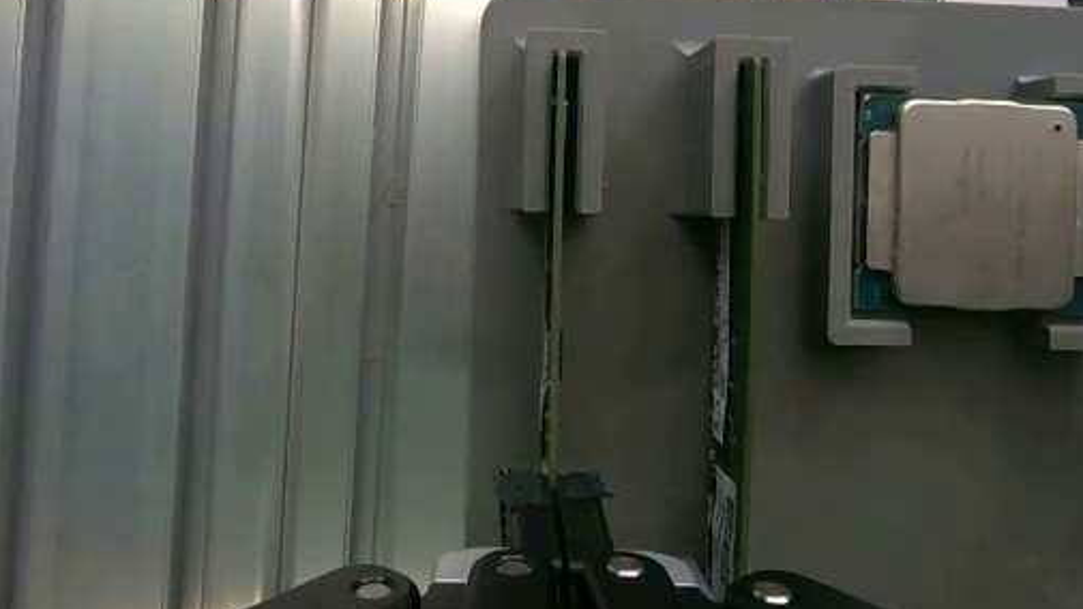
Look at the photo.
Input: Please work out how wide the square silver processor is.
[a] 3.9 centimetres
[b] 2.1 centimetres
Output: [a]
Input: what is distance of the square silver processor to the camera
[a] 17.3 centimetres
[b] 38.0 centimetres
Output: [a]
